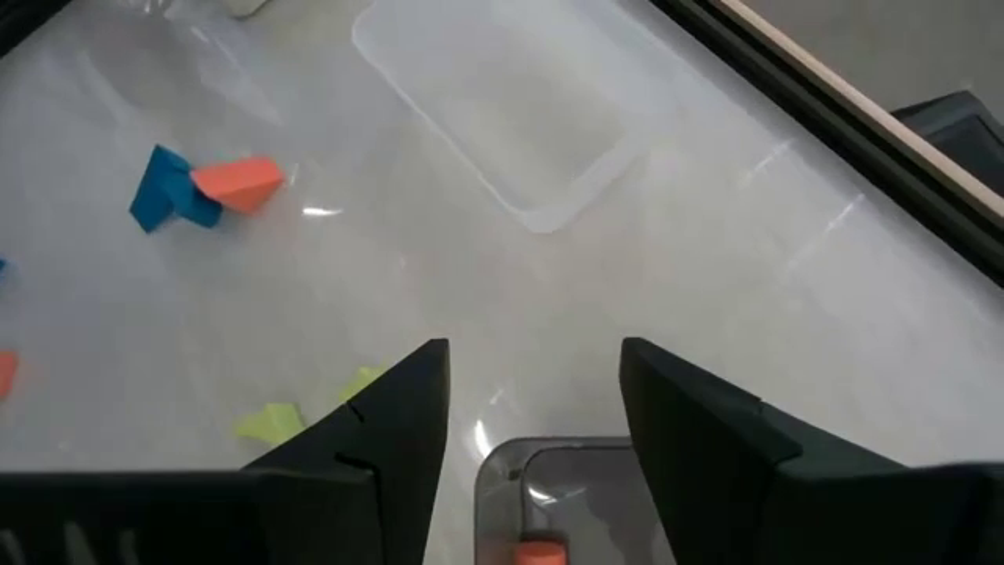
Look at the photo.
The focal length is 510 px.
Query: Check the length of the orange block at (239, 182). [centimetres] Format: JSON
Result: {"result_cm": 5.5}
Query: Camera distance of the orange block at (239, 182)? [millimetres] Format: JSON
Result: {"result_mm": 364}
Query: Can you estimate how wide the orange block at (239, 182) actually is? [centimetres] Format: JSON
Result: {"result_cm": 3.7}
